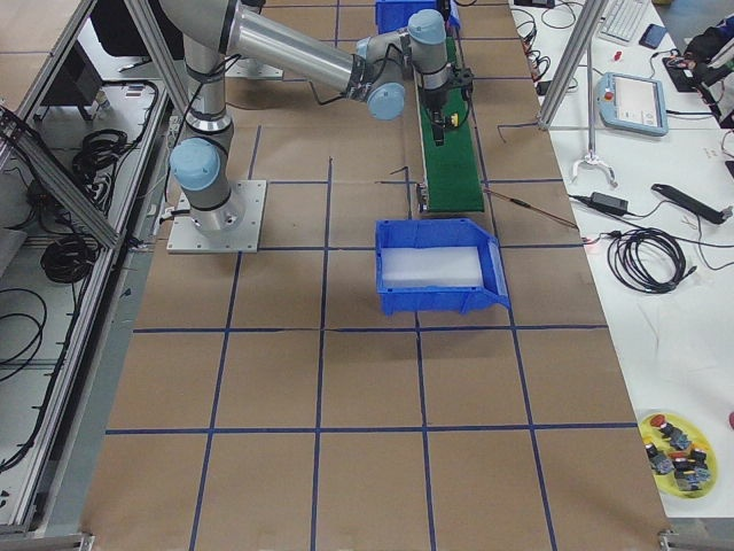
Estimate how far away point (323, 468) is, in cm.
90.7
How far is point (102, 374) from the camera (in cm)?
182.3
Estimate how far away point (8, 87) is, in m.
1.48
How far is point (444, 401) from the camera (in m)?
0.97
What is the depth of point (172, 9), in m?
0.72
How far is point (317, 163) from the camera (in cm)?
133.9
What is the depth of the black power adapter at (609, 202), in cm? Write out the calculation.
Real span ≈ 11.9 cm
Endpoints: (590, 198), (628, 207)
Apparent span = √((628 - 590)² + (207 - 198)²) = 39 px
Focal length ≈ 420 px
Distance = focal length × real span / apparent span = 420 × 11.9 / 39 = 128.2 cm
